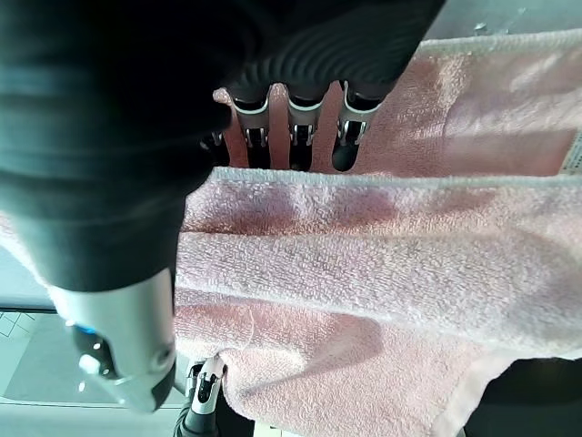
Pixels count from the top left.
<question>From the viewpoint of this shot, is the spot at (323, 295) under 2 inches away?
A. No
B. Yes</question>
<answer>A</answer>
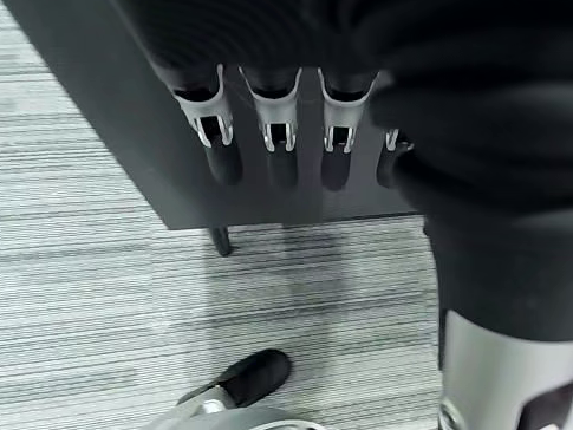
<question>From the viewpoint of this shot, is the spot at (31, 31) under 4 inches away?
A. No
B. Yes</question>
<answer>A</answer>
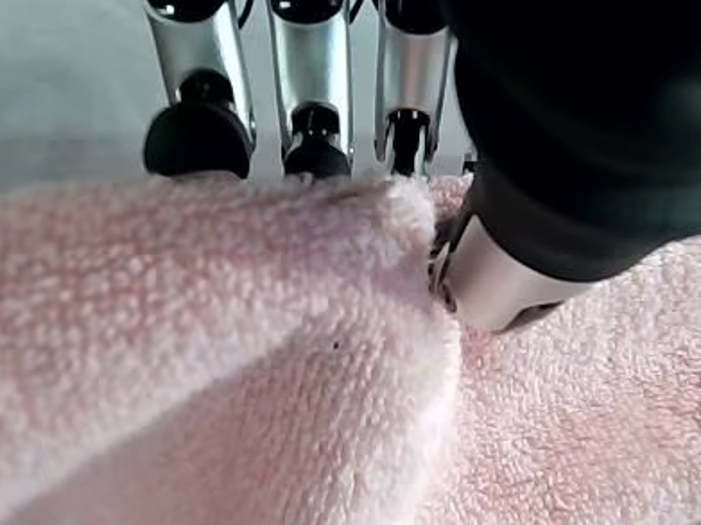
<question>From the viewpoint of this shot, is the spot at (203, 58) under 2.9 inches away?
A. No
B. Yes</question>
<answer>A</answer>
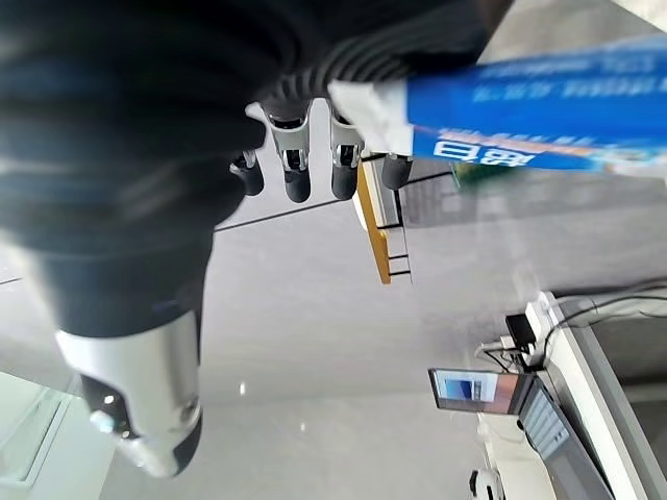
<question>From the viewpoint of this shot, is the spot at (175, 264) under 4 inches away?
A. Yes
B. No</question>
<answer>A</answer>
